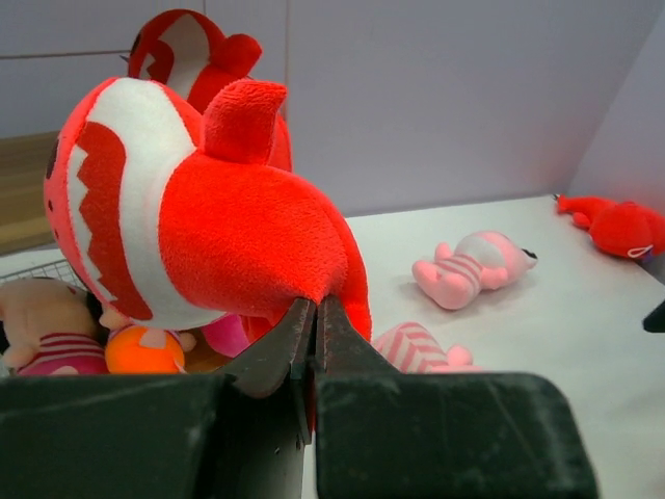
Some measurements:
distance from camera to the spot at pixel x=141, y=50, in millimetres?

332 millimetres

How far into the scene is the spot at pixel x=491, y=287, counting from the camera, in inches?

23 inches

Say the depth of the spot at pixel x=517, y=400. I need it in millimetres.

32 millimetres

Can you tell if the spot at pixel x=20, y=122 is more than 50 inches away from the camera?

no

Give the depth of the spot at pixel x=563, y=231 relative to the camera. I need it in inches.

32 inches

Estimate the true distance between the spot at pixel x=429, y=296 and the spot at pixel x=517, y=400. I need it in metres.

0.62 metres

